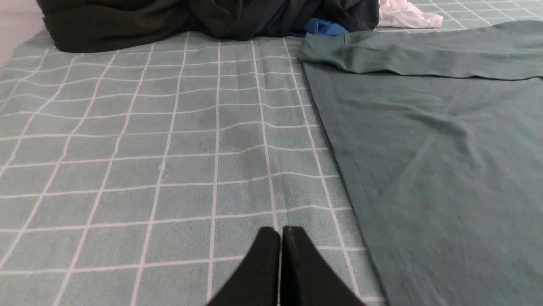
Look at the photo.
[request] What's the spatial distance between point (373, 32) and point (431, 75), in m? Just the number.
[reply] 0.132
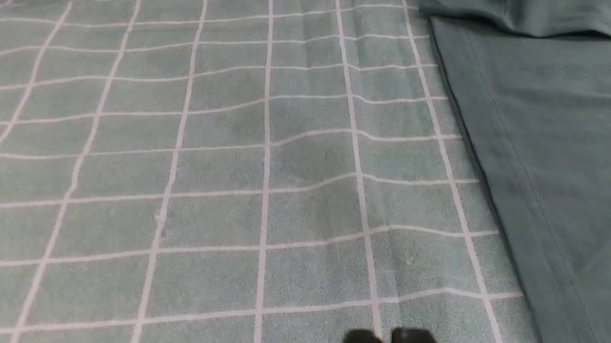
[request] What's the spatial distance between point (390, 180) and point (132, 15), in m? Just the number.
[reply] 0.263
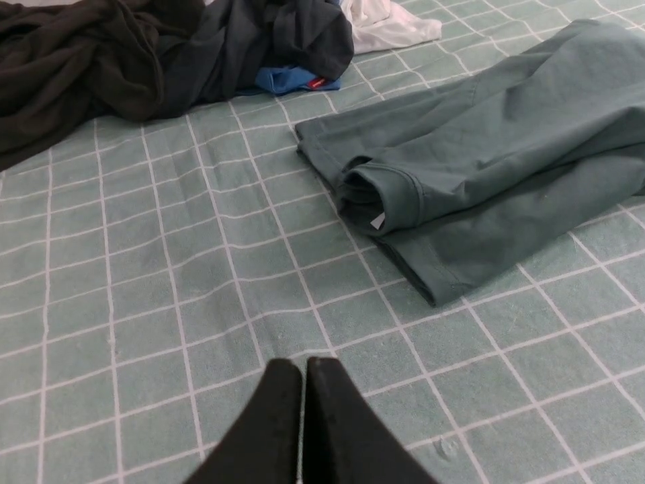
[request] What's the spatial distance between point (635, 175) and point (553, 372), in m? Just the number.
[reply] 0.164
